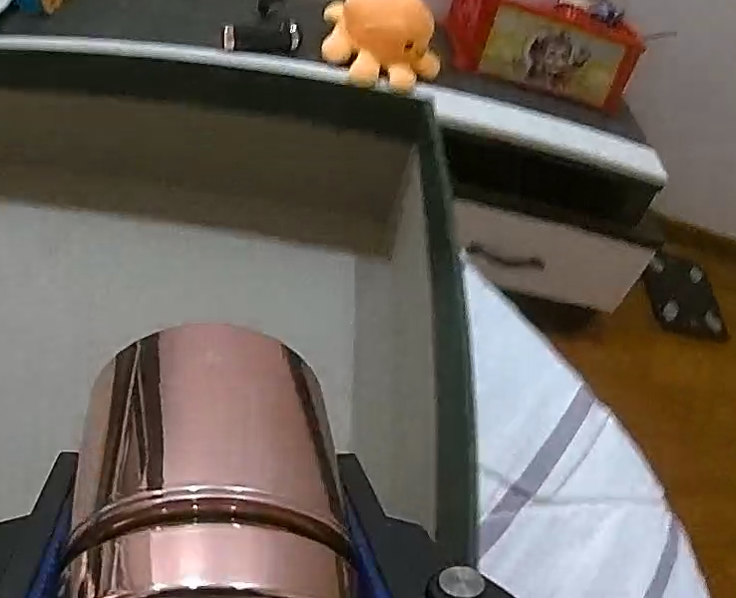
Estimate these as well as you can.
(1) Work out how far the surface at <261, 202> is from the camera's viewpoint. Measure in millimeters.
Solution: 223
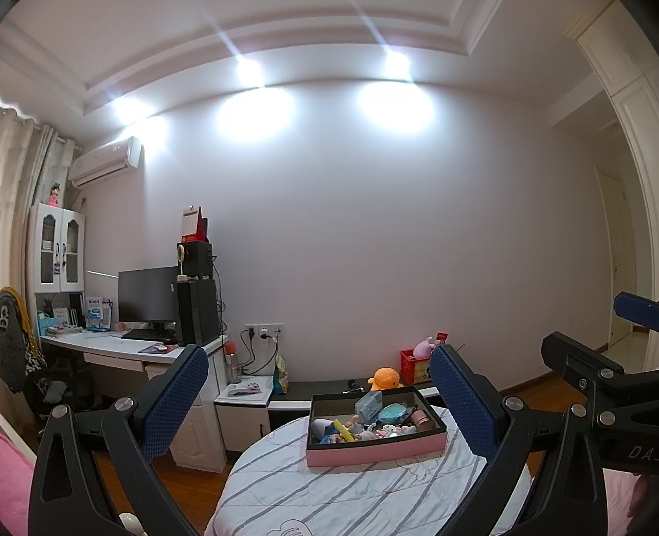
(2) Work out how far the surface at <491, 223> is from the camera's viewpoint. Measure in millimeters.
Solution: 1709
